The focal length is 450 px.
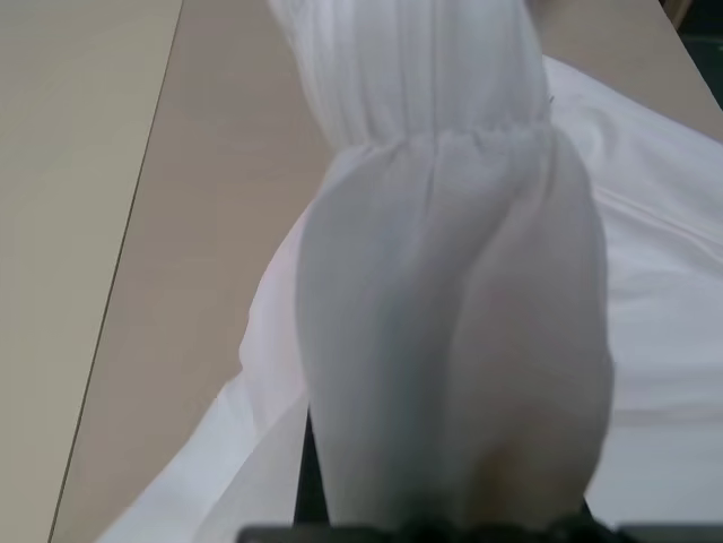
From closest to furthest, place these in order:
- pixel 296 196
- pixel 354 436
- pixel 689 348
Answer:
1. pixel 354 436
2. pixel 689 348
3. pixel 296 196

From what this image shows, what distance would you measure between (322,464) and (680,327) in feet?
0.694

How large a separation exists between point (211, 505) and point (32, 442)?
4.37 inches

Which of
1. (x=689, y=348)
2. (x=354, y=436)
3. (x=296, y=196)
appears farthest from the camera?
(x=296, y=196)

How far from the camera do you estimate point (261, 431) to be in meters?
0.207

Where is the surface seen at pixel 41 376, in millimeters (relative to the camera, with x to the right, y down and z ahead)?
(-179, 58, 248)

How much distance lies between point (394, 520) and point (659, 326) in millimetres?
206

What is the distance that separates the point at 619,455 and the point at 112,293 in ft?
0.931

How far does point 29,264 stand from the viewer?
289mm

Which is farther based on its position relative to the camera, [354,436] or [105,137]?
[105,137]

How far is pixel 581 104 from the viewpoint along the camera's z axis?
0.277 m

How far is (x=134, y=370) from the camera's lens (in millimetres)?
241

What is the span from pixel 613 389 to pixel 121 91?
0.412 m

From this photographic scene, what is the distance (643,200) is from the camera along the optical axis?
24.2 centimetres

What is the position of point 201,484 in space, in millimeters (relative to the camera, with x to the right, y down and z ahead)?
(-72, 98, 203)

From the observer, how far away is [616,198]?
24.5cm

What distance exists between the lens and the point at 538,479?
78mm

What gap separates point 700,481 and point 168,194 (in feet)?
1.075

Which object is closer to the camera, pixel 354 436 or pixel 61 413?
pixel 354 436

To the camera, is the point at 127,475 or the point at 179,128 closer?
the point at 127,475

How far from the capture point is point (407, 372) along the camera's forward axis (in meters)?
0.130

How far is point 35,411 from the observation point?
239mm

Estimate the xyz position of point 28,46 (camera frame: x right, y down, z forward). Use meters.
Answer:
(-0.321, -0.220, 0.428)
